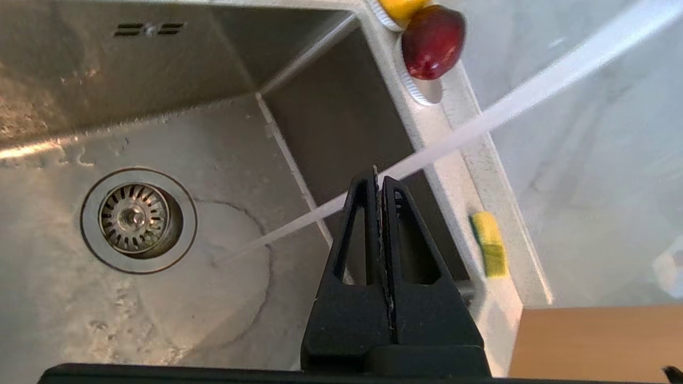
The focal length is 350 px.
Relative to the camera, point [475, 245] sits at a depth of 48.7 cm.
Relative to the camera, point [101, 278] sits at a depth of 34.1 cm.
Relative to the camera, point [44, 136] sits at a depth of 32.7 cm.
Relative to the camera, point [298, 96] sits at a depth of 53.1 cm.
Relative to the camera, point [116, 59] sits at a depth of 27.6 cm.
